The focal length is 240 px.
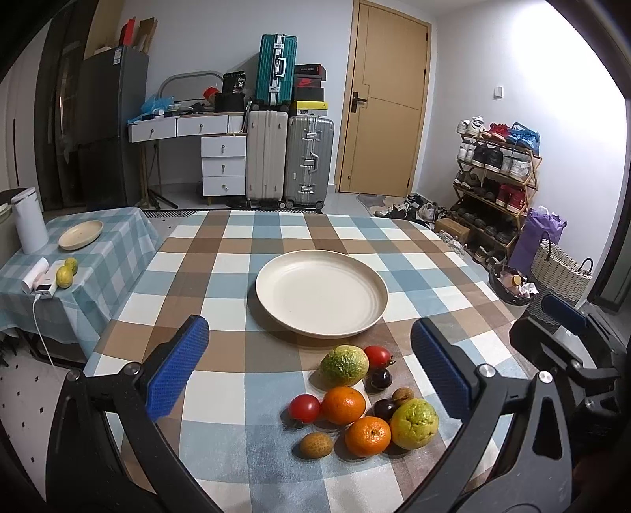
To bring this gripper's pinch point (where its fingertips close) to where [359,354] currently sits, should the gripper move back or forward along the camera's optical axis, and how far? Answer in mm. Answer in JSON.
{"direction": "forward", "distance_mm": 100}

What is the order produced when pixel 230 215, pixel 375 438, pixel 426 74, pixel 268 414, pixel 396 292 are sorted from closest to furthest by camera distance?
pixel 375 438 < pixel 268 414 < pixel 396 292 < pixel 230 215 < pixel 426 74

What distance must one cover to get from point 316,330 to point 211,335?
0.137m

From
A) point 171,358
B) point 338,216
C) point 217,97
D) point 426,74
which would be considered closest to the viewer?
point 171,358

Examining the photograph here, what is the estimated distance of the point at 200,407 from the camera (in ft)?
0.628

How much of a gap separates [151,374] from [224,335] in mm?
241

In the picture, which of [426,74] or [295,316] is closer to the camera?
[295,316]

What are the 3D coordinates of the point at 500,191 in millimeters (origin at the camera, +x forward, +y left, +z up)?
(1234, -1295, 372)

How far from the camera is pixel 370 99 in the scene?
81.21 inches

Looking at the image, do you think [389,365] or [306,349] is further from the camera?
[306,349]

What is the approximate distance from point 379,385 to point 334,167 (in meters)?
2.368

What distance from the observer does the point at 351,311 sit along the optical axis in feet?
1.130

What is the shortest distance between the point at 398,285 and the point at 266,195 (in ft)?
5.318

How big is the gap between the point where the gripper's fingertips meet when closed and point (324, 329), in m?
0.195

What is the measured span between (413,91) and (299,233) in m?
2.504

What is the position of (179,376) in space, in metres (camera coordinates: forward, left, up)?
(0.075, 0.050, -0.050)

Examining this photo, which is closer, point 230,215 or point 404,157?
point 230,215

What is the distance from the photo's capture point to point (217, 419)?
0.184 metres

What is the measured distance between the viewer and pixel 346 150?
7.594ft

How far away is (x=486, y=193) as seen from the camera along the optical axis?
137.0 centimetres

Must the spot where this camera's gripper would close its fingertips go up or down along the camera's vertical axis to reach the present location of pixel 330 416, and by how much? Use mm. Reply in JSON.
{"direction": "down", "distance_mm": 118}

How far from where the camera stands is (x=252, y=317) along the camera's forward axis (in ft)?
1.048

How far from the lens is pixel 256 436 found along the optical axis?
17.6 centimetres

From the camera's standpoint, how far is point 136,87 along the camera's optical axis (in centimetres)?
134.1

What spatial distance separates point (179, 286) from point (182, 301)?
40 mm

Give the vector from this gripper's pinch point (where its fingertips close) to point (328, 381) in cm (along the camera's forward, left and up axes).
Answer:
(9.8, -2.1, -10.6)

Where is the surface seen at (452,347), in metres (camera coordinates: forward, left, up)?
(0.080, -0.058, -0.041)
